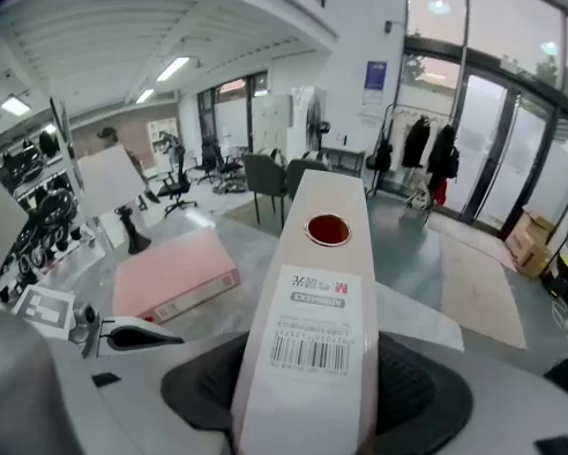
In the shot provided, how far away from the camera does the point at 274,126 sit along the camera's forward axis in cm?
301.9

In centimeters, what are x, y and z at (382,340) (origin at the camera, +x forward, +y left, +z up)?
(6.2, -4.5, -5.2)

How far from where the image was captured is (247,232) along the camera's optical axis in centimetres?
63.6

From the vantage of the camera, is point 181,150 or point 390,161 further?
point 181,150

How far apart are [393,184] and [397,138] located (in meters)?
0.831

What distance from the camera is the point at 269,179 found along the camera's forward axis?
1616mm

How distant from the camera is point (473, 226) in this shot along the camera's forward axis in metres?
1.969

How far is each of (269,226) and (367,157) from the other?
1903 millimetres

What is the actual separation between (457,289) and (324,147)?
2714 millimetres

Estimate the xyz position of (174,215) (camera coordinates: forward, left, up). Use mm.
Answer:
(793, 522, 65)

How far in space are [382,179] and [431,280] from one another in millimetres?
2117

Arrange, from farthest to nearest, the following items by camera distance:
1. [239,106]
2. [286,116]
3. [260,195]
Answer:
[239,106] → [260,195] → [286,116]

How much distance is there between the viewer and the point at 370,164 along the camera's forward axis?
249.9 centimetres

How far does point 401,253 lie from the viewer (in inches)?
63.00

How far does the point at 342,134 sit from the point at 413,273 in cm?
243.8

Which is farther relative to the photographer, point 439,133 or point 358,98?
point 358,98

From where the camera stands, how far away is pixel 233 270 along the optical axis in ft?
1.325

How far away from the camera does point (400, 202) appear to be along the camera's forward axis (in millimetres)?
2683

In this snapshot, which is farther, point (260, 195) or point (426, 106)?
point (260, 195)

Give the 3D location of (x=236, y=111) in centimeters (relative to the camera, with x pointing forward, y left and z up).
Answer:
(424.3, 132.9, 305.2)

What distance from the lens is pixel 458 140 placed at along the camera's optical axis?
68.33 inches

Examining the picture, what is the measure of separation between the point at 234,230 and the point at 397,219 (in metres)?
2.369

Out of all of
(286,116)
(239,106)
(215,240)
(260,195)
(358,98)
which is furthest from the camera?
(239,106)
